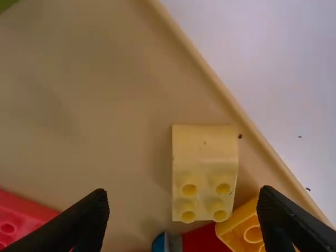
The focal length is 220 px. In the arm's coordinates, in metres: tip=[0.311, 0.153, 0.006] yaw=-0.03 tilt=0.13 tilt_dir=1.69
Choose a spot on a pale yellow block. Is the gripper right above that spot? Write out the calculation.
Pale yellow block: at (205, 174)
Where the gripper would land: (184, 182)
Gap right in the picture ≈ 0.011 m
Gap up in the picture ≈ 0.003 m
Picture right, in the arm's axes = (cos(yaw), sin(yaw)) = (cos(-0.03), sin(-0.03)) = (1.000, -0.030)
Picture up, in the arm's axes = (-sin(yaw), cos(yaw)) = (0.030, 1.000)
Move = gap right × picture right + gap up × picture up = 0.011 × (1.000, -0.030) + 0.003 × (0.030, 1.000) = (0.011, 0.003) m
Goal = tip + move = (0.311, 0.153) + (0.011, 0.003) = (0.322, 0.156) m
Distance to move = √(0.011² + 0.003²) = 0.011 m
Lined up (within 0.02 m)? 0.011 < 0.02, so yes
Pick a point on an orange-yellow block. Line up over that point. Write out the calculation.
Orange-yellow block: at (245, 230)
Where the gripper would land: (184, 182)
Gap right in the picture ≈ 0.034 m
Gap up in the picture ≈ -0.033 m
Picture right, in the arm's axes = (cos(yaw), sin(yaw)) = (cos(-0.03), sin(-0.03)) = (1.000, -0.030)
Picture up, in the arm's axes = (-sin(yaw), cos(yaw)) = (0.030, 1.000)
Move = gap right × picture right + gap up × picture up = 0.034 × (1.000, -0.030) + (-0.033) × (0.030, 1.000) = (0.033, -0.034) m
Goal = tip + move = (0.311, 0.153) + (0.033, -0.034) = (0.344, 0.119) m
Distance to move = √(0.033² + (-0.034)²) = 0.047 m
Lined up before moving (within 0.02 m)? 0.047 ≥ 0.02, so no
